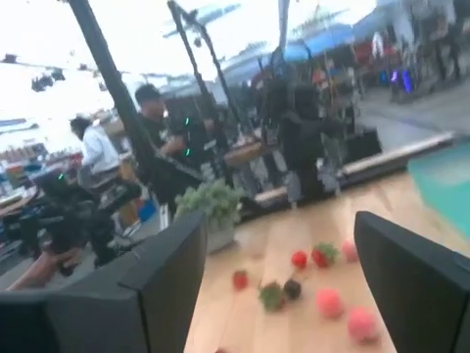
Expressed in the hand's own frame, the displacement to the red strawberry at pixel 299,258 is 59 millimetres right, 244 millimetres down and 332 millimetres forward.
